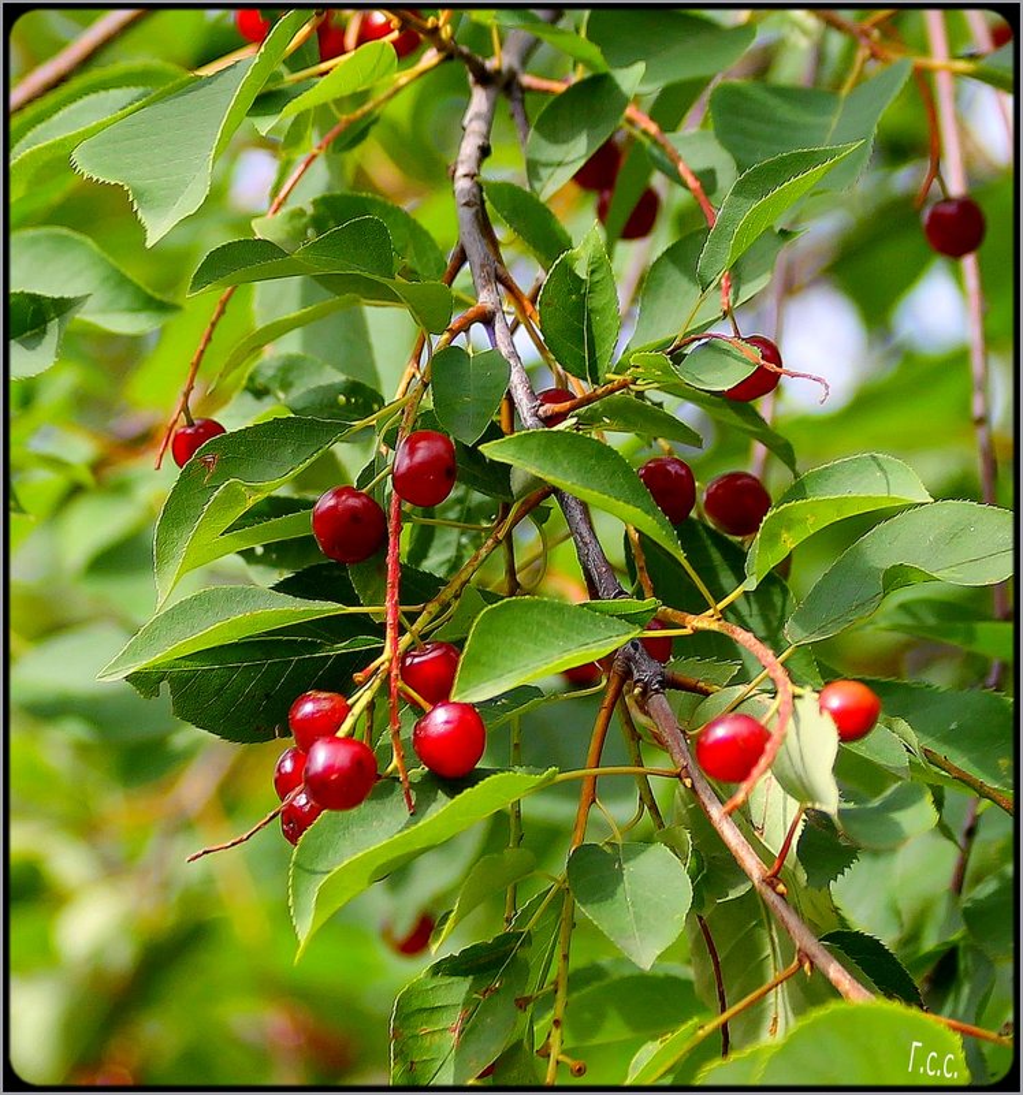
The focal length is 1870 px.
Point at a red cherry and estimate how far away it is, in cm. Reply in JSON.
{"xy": [349, 525], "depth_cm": 22.2}
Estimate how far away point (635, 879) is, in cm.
20.2
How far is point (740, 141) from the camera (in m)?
0.273
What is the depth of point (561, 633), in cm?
19.8
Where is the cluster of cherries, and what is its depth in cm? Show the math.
Pixel: (353, 758)
Opposite edges: (276, 790), (471, 706)
Apparent span = √((471 - 276)² + (790 - 706)²) = 212 px
True span ≈ 2.3 cm
Distance = focal length · true span / apparent span = 1870 · 2.3 / 212 = 20.3 cm
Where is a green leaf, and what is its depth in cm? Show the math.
Pixel: (391, 837)
Opposite edges: (290, 891), (553, 768)
Apparent span = √((553 - 290)² + (891 - 768)²) = 290 px
True span ≈ 3.0 cm
Distance = focal length · true span / apparent span = 1870 · 3.0 / 290 = 19.3 cm
